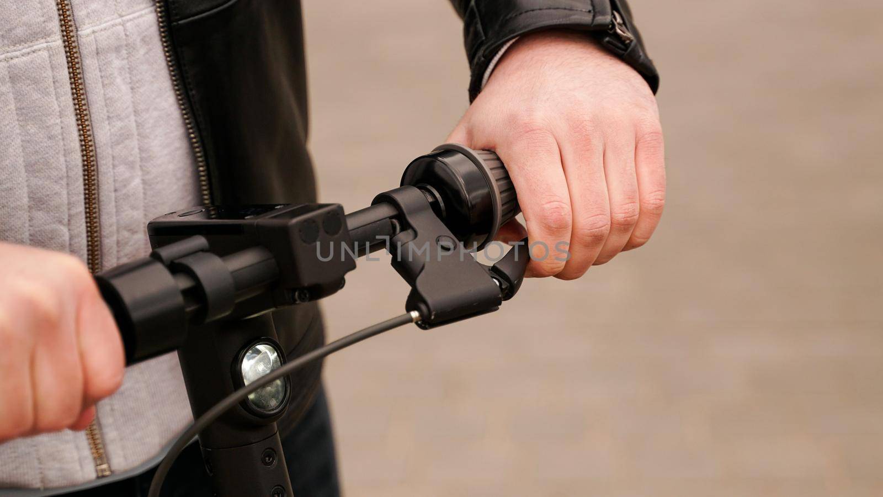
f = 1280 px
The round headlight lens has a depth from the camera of 738mm.
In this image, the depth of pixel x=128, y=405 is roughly 919mm.
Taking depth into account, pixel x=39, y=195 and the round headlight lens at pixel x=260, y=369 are 208mm apart.
